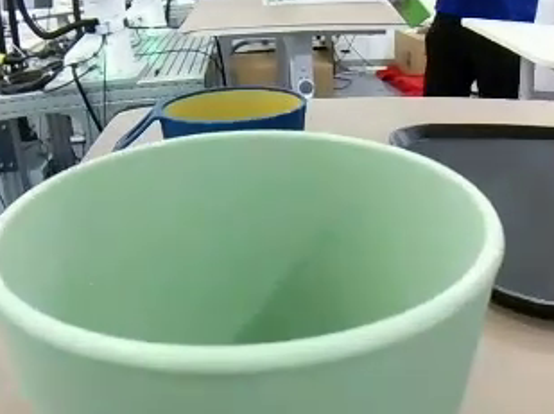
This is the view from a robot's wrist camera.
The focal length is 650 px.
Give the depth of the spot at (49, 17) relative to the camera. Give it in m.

The depth is 2.351 meters.

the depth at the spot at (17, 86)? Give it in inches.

Approximately 65.9 inches.

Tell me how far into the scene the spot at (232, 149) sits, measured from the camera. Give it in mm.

About 128 millimeters.

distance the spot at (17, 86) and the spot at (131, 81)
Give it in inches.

Roughly 13.7 inches.

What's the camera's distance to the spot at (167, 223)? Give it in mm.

Approximately 129 millimeters.

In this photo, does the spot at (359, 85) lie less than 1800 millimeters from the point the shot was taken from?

no

